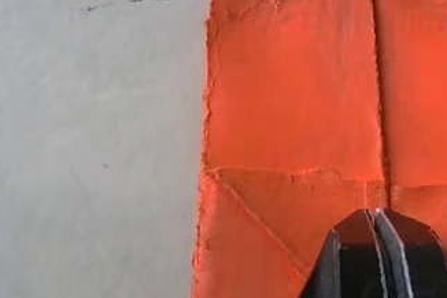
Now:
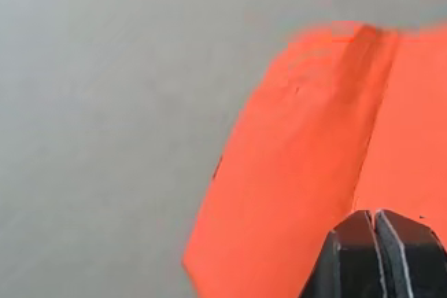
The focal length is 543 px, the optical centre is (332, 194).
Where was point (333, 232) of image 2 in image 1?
on the gripper
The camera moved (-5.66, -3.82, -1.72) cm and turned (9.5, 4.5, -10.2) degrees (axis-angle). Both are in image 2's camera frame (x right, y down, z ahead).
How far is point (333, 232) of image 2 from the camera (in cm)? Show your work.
Same point in image 1: it moves with the camera, so can't triangulate
Depth by eye ≈ 8.3 cm
